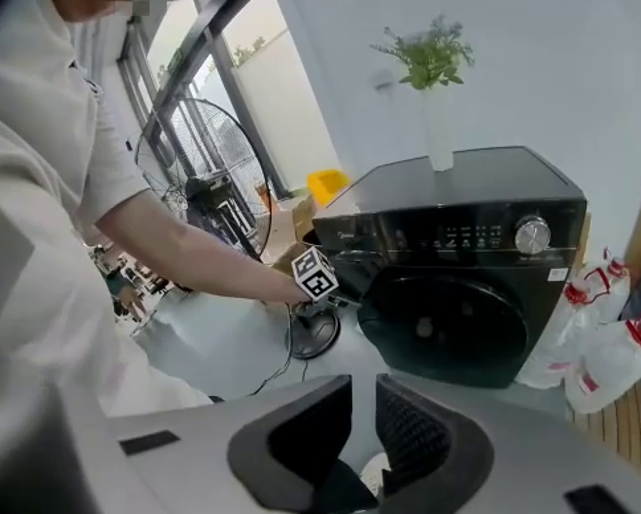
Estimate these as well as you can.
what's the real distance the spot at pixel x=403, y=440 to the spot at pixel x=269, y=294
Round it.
0.38 metres.
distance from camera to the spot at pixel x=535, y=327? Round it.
0.29 metres.
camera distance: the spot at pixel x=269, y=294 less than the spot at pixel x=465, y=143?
Yep.
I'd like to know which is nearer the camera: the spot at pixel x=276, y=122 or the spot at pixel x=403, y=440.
The spot at pixel x=403, y=440.
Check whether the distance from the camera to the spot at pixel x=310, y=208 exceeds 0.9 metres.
Yep.
